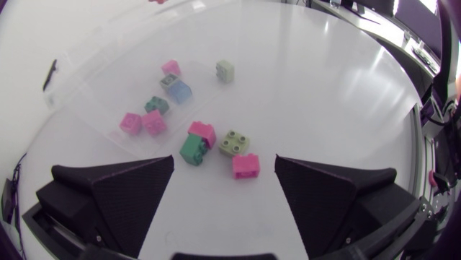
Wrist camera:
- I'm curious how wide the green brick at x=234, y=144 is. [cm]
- 3.2 centimeters
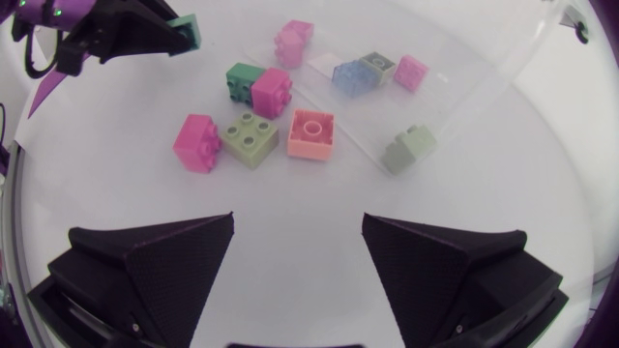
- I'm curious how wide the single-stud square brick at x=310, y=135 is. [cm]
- 3.1 centimeters
